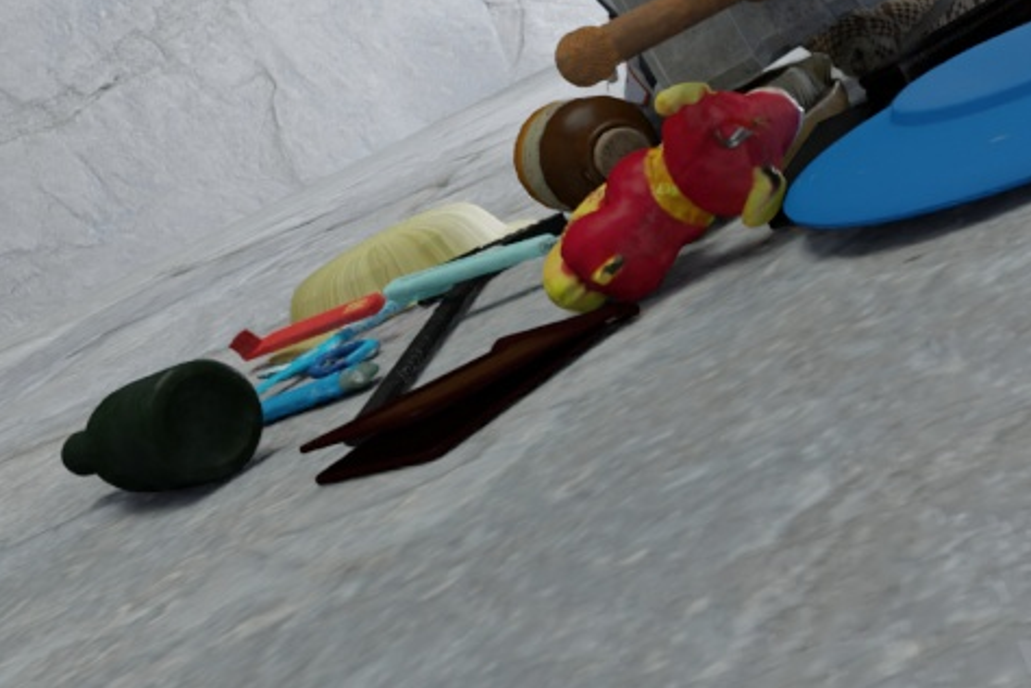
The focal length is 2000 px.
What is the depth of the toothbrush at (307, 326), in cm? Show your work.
Edge pixels: (231, 349), (386, 302)
Physical size across the view ≈ 9.3 cm
Size in the image = √((386 - 231)² + (349 - 302)²) = 162 px
Depth = focal length · physical size / size in the image = 2000 · 9.3 / 162 = 114.8 cm
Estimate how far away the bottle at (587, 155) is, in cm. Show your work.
Edge pixels: (529, 195), (642, 105)
Physical size across the view ≈ 8.1 cm
Size in the image = √((642 - 529)² + (195 - 105)²) = 144 px
Depth = focal length · physical size / size in the image = 2000 · 8.1 / 144 = 112.5 cm
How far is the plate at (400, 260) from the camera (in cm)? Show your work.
Edge pixels: (288, 314), (514, 222)
Physical size across the view ≈ 15.1 cm
Size in the image = √((514 - 288)² + (314 - 222)²) = 244 px
Depth = focal length · physical size / size in the image = 2000 · 15.1 / 244 = 123.8 cm
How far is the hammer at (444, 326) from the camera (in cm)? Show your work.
Edge pixels: (550, 215), (350, 428)
Physical size across the view ≈ 14.3 cm
Size in the image = √((550 - 350)² + (428 - 215)²) = 292 px
Depth = focal length · physical size / size in the image = 2000 · 14.3 / 292 = 97.9 cm
